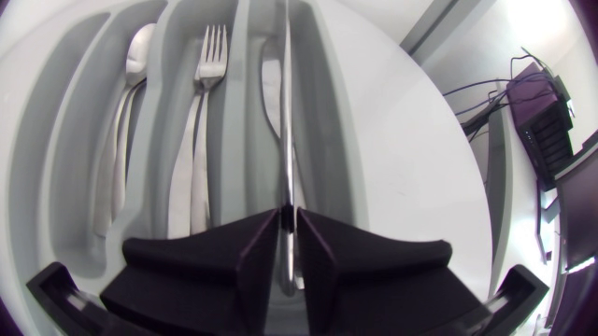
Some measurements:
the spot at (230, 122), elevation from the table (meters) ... 0.026
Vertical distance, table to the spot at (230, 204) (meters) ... 0.026
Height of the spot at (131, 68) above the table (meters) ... 0.020
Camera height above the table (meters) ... 0.148
